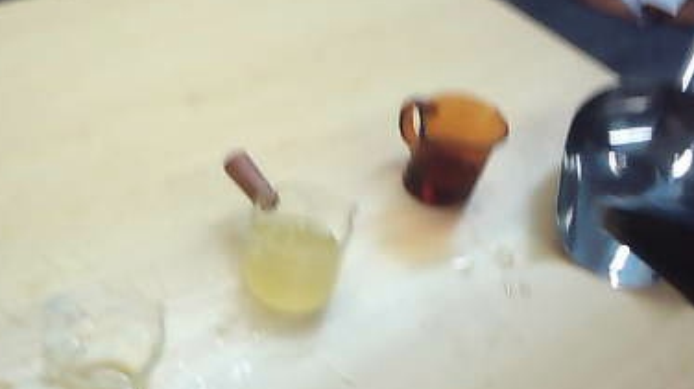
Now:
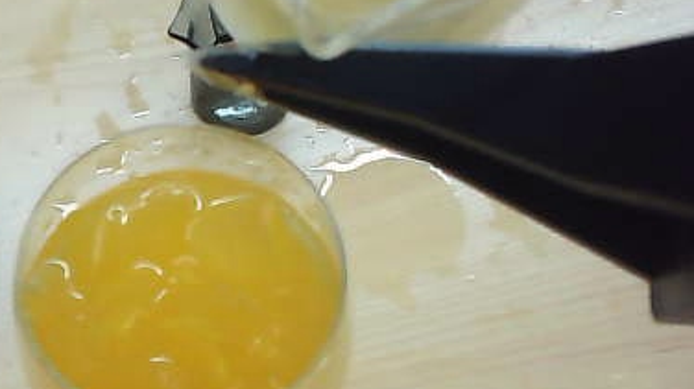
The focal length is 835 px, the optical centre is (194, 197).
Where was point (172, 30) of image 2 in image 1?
out of view
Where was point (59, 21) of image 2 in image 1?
out of view
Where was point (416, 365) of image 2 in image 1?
out of view
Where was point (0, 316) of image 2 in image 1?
out of view
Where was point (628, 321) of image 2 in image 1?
out of view
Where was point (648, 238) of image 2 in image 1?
on the gripper
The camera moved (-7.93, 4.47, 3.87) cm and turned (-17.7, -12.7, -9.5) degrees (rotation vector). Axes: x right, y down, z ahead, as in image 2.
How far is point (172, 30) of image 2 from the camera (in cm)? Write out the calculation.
Match in image 1: out of view, so can't triangulate
Depth by eye ≈ 35.8 cm
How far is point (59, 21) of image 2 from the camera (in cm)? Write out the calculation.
Match in image 1: out of view, so can't triangulate
Depth by eye ≈ 43.6 cm
